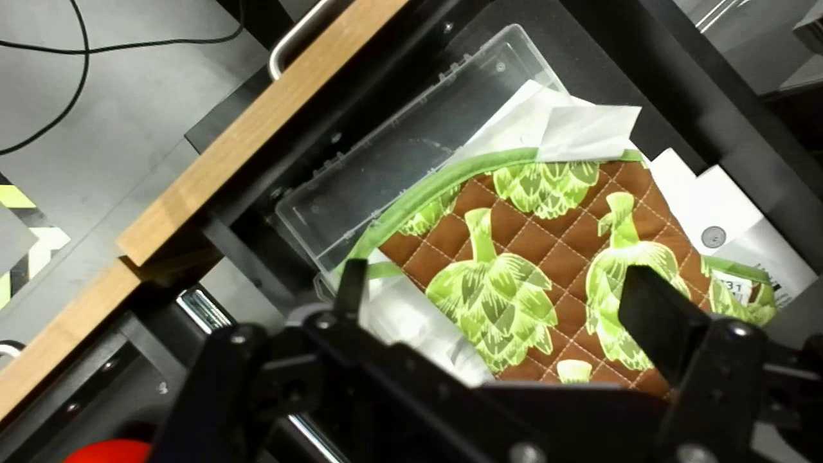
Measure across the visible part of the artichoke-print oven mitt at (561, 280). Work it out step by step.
True span: about 13.6 cm
Edges: (485, 361), (653, 184)
Span in the image = sqrt((653 - 485)^2 + (361 - 184)^2) = 244 px
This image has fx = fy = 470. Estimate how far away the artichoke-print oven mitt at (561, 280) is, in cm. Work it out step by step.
Distance from the camera = focal length * true span / span in the image = 470 * 13.6 / 244 = 26.2 cm
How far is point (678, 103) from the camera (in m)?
0.298
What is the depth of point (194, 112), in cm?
104.3
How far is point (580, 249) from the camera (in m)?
0.263
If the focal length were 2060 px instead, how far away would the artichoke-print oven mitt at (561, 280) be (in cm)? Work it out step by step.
Distance from the camera = focal length * true span / span in the image = 2060 * 13.6 / 244 = 114.8 cm
